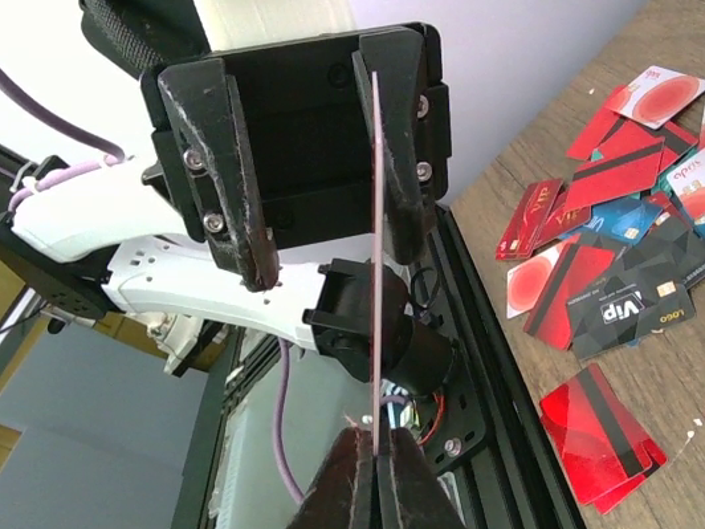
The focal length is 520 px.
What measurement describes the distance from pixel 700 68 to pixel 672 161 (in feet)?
0.35

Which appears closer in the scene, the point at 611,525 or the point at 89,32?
the point at 89,32

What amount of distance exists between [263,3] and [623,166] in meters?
0.38

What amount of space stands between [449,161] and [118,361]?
3608mm

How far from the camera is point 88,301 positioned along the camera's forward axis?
1.511 ft

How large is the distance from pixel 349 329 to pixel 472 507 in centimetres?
16.5

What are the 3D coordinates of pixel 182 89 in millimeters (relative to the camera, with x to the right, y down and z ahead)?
(-46, -48, 142)

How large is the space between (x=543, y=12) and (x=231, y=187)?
24.49 inches

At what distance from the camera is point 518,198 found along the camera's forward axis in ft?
1.81

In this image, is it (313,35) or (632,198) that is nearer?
(313,35)

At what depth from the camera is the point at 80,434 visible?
3.32 metres

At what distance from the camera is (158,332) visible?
1.40 metres

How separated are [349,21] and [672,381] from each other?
0.29 metres

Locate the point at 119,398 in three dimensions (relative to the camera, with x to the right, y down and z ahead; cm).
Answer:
(-160.8, 92.7, 358.9)

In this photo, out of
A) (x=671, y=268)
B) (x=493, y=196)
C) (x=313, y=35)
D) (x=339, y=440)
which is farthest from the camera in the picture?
(x=493, y=196)

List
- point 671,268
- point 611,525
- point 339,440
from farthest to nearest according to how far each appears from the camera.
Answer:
point 671,268 → point 611,525 → point 339,440

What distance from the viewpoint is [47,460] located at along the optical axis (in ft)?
10.25

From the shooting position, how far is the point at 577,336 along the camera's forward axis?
1.278 feet

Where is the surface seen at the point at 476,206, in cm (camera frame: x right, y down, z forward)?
(14.9, -7.0, 61.6)

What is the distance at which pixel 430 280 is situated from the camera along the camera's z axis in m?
0.61

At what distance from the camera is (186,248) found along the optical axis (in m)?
0.47

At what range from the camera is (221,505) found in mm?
766

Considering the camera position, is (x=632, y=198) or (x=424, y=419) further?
(x=424, y=419)
